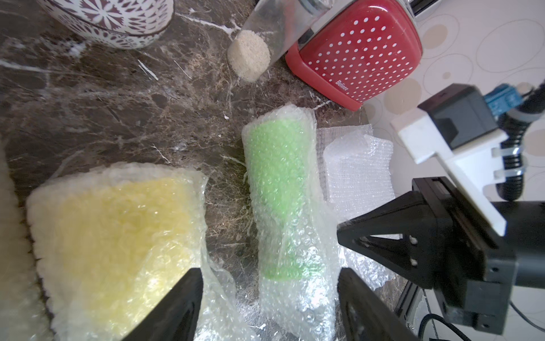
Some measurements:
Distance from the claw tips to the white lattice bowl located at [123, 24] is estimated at 274 millimetres.
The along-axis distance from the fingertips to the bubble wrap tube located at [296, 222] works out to 90 millimetres.
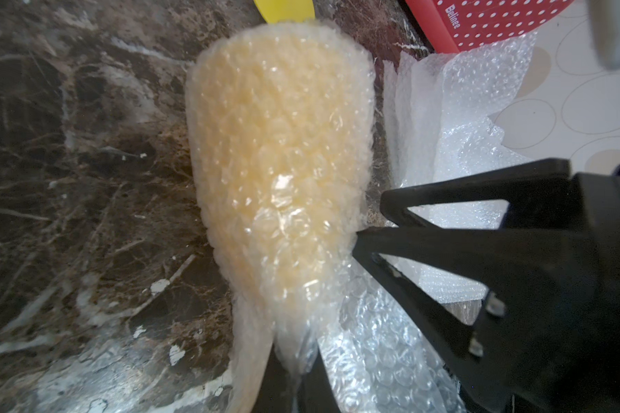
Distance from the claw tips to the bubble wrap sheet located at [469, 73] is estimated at 291 millimetres.
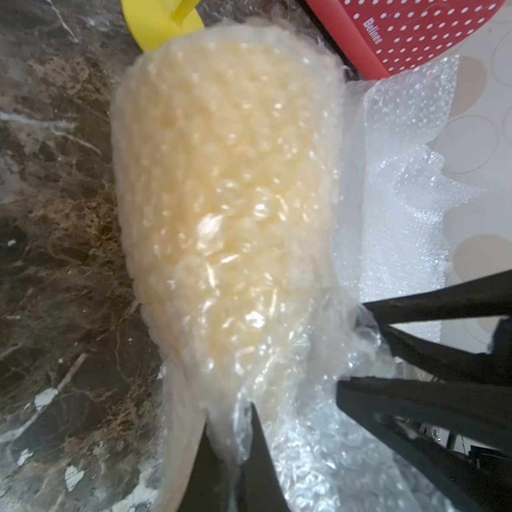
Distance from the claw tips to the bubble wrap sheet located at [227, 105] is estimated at 89 millimetres.
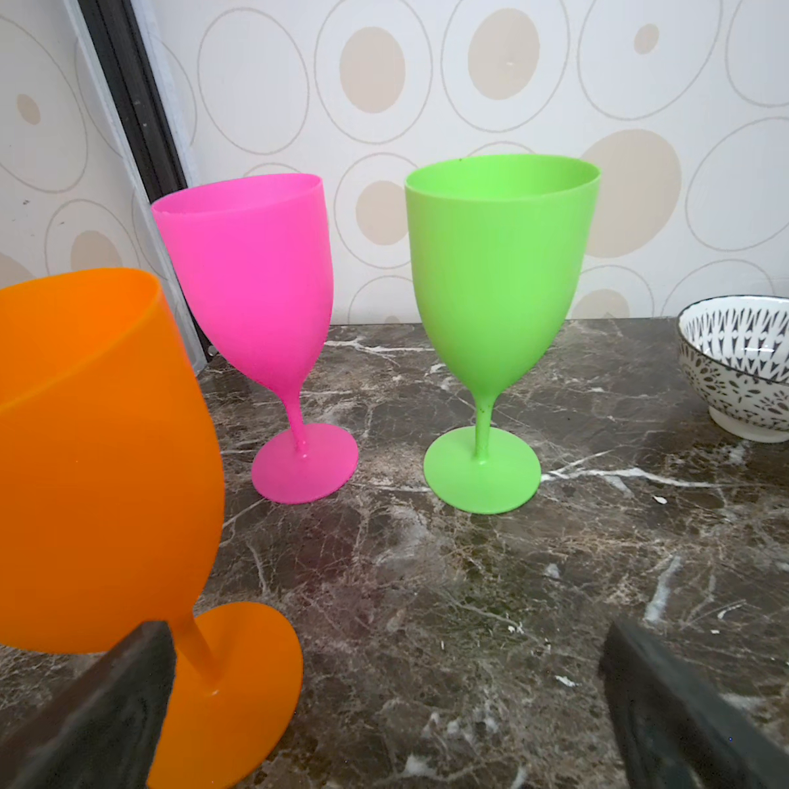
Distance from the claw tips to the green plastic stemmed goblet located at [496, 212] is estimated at 137 millimetres.
